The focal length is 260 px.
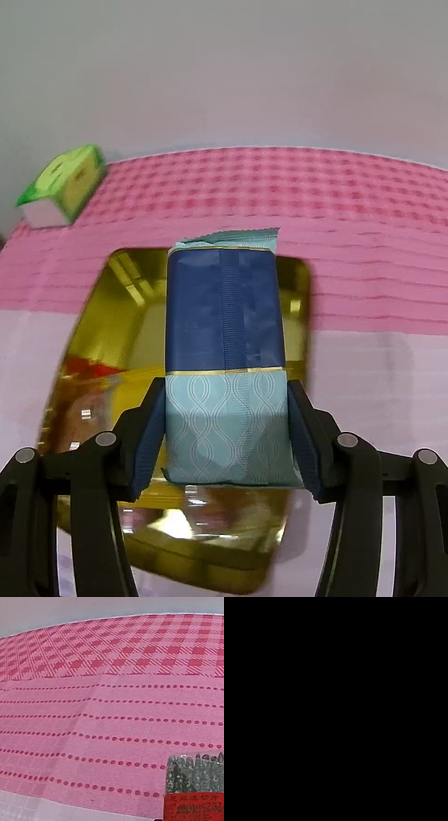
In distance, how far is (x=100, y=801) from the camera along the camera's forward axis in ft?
0.472

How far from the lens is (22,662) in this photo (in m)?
0.346

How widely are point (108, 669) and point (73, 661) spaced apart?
0.055m

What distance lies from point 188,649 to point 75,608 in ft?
0.750

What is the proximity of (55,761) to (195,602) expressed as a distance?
0.280 meters

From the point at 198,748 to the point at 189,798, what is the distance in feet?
0.220

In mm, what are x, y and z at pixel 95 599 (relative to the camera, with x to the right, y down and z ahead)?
(-36, -169, 385)

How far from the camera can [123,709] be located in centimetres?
20.3

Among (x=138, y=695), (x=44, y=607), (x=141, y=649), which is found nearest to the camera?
(x=138, y=695)

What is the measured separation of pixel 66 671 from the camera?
27.9cm

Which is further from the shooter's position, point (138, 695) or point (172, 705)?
point (138, 695)

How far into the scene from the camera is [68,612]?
0.415 m

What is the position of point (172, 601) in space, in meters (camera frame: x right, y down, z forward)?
(0.074, -0.154, 0.343)

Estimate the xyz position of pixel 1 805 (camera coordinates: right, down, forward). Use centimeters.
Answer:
(-8.0, 6.0, 16.3)

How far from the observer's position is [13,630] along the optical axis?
476 millimetres

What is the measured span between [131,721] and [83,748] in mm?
40

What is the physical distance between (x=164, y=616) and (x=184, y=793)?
0.999 ft

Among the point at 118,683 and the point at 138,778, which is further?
the point at 118,683

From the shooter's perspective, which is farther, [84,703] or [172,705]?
[84,703]

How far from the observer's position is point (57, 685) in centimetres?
26.2

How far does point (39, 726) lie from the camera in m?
0.216

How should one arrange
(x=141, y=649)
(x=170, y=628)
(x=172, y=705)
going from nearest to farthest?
(x=172, y=705)
(x=141, y=649)
(x=170, y=628)

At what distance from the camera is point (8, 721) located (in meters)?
0.239
